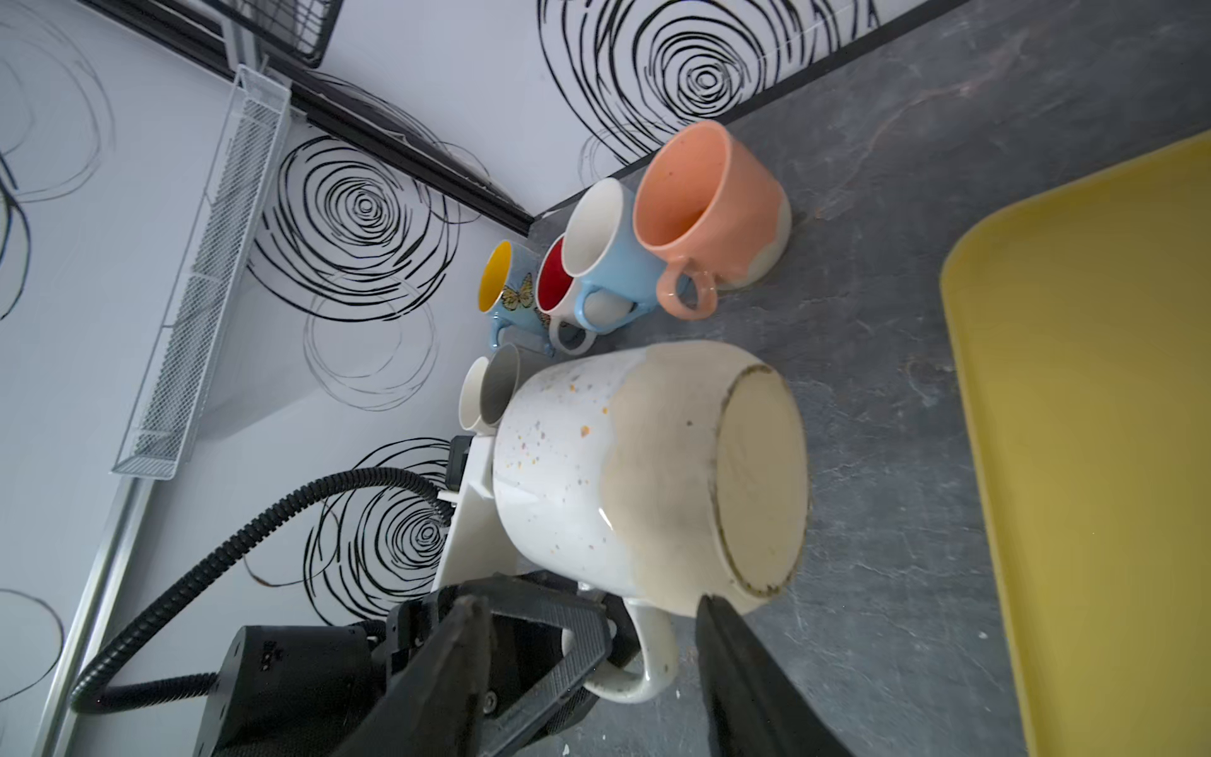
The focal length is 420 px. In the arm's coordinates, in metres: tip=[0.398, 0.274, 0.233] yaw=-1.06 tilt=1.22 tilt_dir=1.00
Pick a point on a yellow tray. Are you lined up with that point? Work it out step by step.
Yellow tray: at (1078, 277)
Going straight down, the gripper lands at: (924, 622)
Error right in the picture ≈ 0.109 m
Error up in the picture ≈ 0.131 m
Picture right, in the arm's axes = (cos(yaw), sin(yaw)) = (cos(-1.06), sin(-1.06)) = (0.489, -0.872)
Picture up, in the arm's axes = (-sin(yaw), cos(yaw)) = (0.872, 0.489)
Move = error right × picture right + error up × picture up = 0.109 × (0.489, -0.872) + 0.131 × (0.872, 0.489) = (0.168, -0.031) m
Goal = tip + move = (0.398, 0.274) + (0.168, -0.031) = (0.566, 0.243) m
Distance to move = √(0.168² + (-0.031)²) = 0.171 m
Lined up (within 0.02 m)? 0.171 ≥ 0.02, so no
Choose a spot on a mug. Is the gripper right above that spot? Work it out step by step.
Mug: at (713, 209)
Going straight down, the gripper lands at: (924, 622)
Error right in the picture ≈ -0.012 m
Error up in the picture ≈ 0.216 m
Picture right, in the arm's axes = (cos(yaw), sin(yaw)) = (cos(-1.06), sin(-1.06)) = (0.489, -0.872)
Picture up, in the arm's axes = (-sin(yaw), cos(yaw)) = (0.872, 0.489)
Move = error right × picture right + error up × picture up = -0.012 × (0.489, -0.872) + 0.216 × (0.872, 0.489) = (0.182, 0.116) m
Goal = tip + move = (0.398, 0.274) + (0.182, 0.116) = (0.580, 0.390) m
Distance to move = √(0.182² + 0.116²) = 0.216 m
Lined up (within 0.02 m)? 0.216 ≥ 0.02, so no
